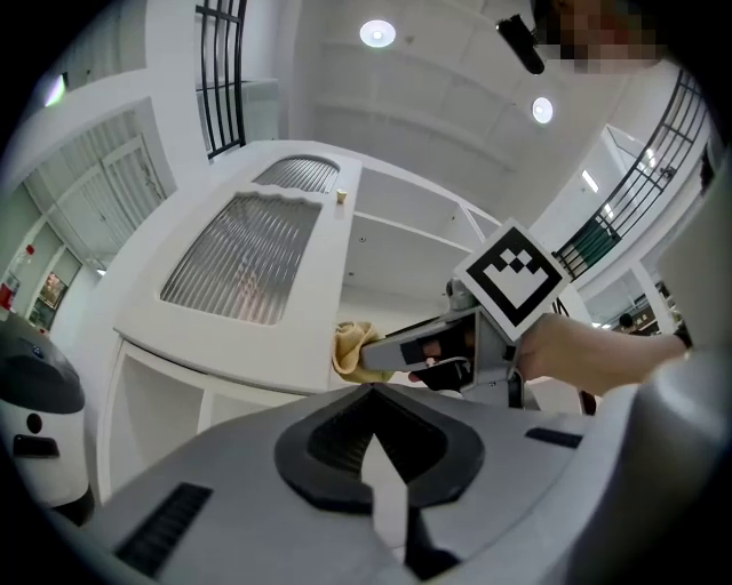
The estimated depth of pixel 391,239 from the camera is 373mm.
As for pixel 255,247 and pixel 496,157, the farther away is pixel 496,157.
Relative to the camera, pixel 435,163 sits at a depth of 2888mm.
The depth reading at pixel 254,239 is 222mm.
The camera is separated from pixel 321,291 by 200mm.
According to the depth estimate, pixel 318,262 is 221mm from the camera.
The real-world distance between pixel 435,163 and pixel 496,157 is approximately 1362mm.
